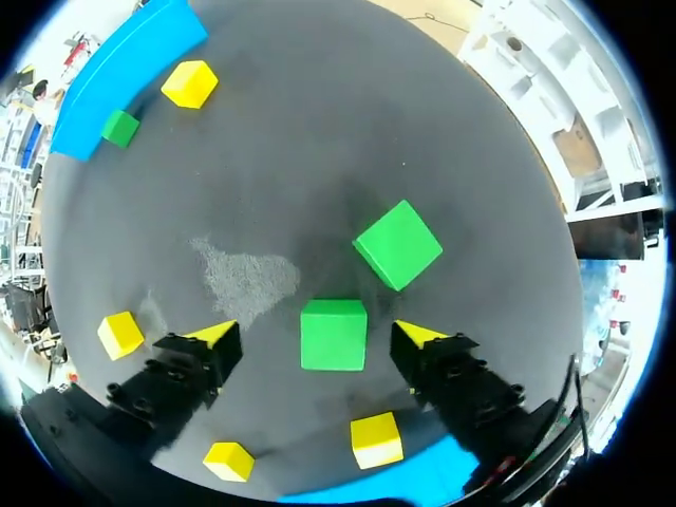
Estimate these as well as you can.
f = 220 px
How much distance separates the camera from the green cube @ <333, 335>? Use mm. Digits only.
90
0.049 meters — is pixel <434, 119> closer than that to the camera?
no
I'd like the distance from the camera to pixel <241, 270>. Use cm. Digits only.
12
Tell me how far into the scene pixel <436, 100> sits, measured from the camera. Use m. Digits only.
0.12
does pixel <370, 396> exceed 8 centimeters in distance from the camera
yes
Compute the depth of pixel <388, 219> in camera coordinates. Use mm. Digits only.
90
